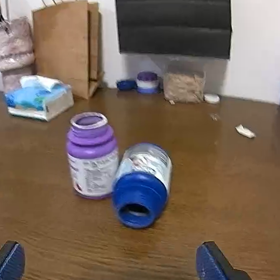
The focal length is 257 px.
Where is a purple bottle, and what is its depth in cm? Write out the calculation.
Position in the image: (92, 162)
Edge pixels: (88, 112), (97, 200)
Size in pixels = √((97 − 88)² + (200 − 112)²) = 88 px
Actual size ≈ 11.1 cm
Depth = focal length × actual size ÷ size in pixels = 257 × 11.1 ÷ 88 = 32.4 cm
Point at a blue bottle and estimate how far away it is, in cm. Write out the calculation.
Position in the image: (143, 184)
Edge pixels: (113, 181), (170, 189)
Size in pixels = √((170 − 113)² + (189 − 181)²) = 58 px
Actual size ≈ 6.2 cm
Depth = focal length × actual size ÷ size in pixels = 257 × 6.2 ÷ 58 = 27.5 cm
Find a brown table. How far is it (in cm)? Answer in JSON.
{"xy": [240, 190], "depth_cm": 32.5}
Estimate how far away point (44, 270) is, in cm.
25.0
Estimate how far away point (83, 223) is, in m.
0.30
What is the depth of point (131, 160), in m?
0.29
